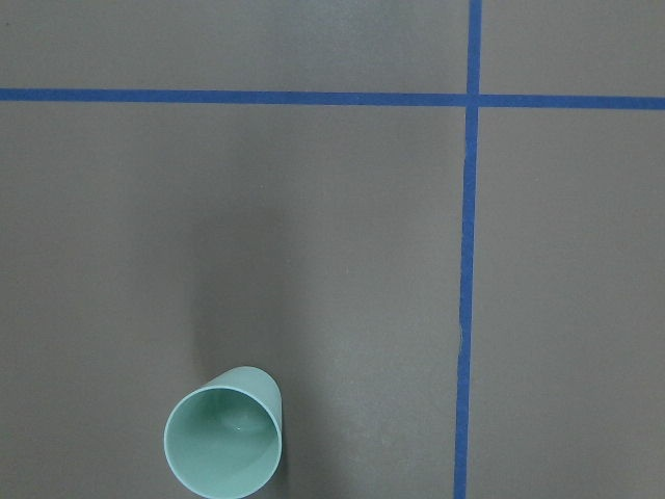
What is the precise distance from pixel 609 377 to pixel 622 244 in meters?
0.11

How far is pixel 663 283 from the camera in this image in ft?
1.27

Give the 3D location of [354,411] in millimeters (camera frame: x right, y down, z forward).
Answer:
(18, 135, 397)

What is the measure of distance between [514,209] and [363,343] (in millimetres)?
165

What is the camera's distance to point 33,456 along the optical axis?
405 millimetres

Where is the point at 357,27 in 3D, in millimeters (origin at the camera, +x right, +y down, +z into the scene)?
(20, -177, 386)

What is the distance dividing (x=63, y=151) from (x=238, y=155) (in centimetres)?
14.5

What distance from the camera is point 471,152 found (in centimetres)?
38.7

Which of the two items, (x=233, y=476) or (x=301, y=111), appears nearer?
(x=233, y=476)

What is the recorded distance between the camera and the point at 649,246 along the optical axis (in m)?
0.39

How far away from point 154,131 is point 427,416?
12.78 inches

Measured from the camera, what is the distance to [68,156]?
39.5cm

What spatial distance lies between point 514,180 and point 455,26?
0.13m

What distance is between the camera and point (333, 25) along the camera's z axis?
0.39m

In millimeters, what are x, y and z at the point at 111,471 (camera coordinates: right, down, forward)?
(-187, 189, 404)

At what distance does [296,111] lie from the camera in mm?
390

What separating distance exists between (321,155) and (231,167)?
0.07 meters

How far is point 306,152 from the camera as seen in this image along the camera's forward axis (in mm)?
391

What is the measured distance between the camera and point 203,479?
0.32m

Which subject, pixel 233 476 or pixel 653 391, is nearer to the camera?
pixel 233 476

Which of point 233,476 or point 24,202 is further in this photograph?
point 24,202
